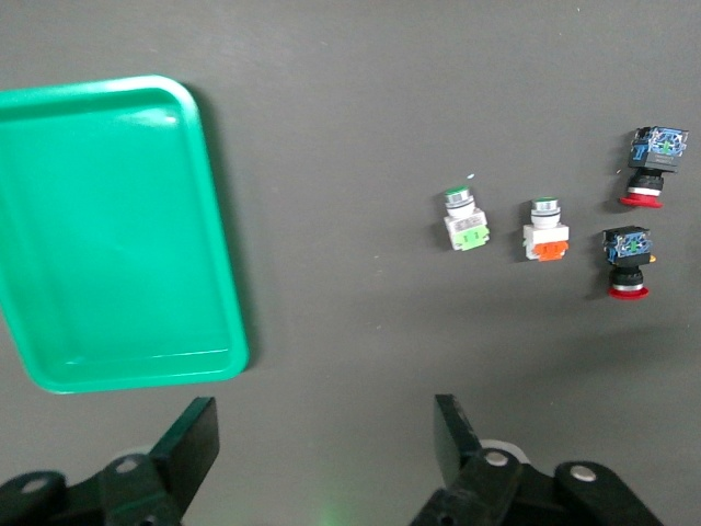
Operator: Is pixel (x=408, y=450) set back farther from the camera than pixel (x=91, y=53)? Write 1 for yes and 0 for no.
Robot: 1
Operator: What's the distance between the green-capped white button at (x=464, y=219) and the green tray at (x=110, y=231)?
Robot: 387 millimetres
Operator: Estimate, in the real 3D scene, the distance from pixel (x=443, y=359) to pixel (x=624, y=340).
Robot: 219 millimetres
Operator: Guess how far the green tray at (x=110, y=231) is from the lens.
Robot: 470 millimetres
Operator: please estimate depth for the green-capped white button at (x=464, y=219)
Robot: 434 millimetres
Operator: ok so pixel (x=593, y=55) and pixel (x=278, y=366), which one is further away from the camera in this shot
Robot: Pixel (x=278, y=366)
